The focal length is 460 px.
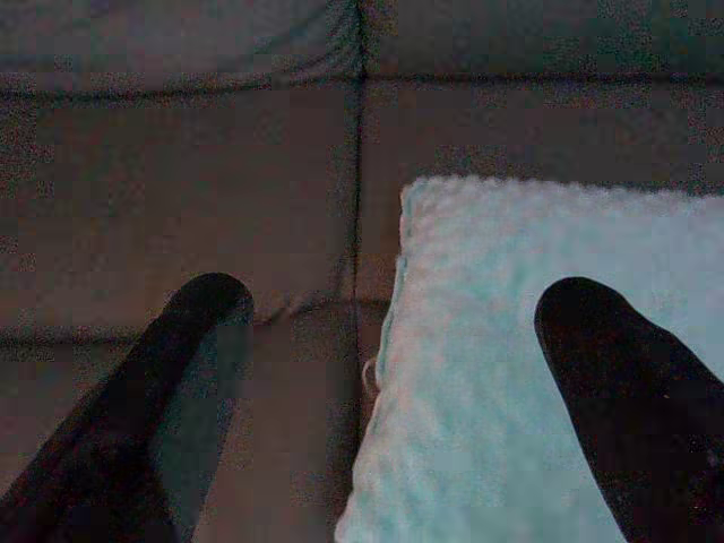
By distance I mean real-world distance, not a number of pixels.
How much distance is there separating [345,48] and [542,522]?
43.6 centimetres

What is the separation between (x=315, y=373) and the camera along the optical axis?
0.338 meters

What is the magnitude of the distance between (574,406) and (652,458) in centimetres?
2.1

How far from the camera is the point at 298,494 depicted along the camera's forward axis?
11.40 inches

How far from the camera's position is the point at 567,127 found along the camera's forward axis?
43.1 cm

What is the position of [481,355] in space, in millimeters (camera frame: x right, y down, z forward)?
(65, 48, 260)

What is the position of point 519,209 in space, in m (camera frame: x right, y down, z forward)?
(0.102, -0.041, 0.305)

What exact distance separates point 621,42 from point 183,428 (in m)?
0.500

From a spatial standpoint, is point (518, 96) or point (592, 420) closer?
point (592, 420)

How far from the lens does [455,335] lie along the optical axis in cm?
26.7

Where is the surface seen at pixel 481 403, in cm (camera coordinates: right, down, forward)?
(6.2, 7.1, 24.8)

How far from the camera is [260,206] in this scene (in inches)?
16.11

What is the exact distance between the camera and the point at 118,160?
0.436 metres

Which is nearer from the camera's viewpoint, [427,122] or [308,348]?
[308,348]

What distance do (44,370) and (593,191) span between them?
1.369 feet

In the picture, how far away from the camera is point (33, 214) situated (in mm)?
408

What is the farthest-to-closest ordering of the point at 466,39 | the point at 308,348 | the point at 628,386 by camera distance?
the point at 466,39, the point at 308,348, the point at 628,386

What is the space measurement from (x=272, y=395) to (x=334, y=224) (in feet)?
0.516

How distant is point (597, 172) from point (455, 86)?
0.542 feet

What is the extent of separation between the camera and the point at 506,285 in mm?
278

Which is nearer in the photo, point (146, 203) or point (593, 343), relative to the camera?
point (593, 343)

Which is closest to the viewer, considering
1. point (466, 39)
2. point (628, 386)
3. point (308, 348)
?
point (628, 386)

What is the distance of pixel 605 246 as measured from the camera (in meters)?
0.279
